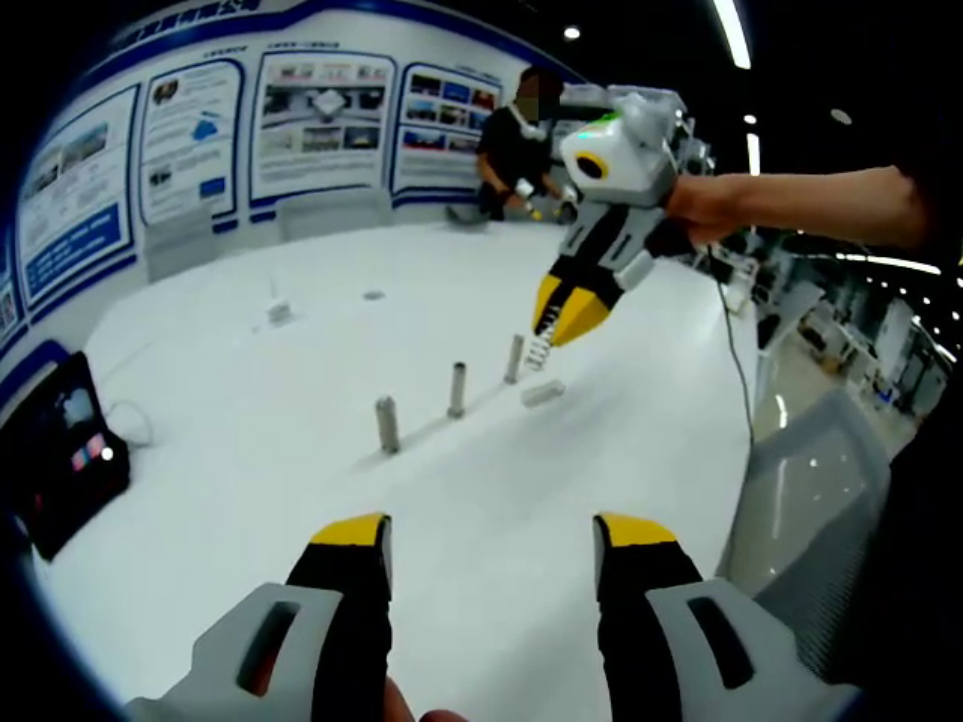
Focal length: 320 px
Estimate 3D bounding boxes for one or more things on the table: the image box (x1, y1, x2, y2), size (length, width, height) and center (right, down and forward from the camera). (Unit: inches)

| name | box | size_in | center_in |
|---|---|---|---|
| metal cylinder | [376, 396, 400, 454] | [0.6, 0.3, 2.2] | [-2.9, 2.2, 9.6] |

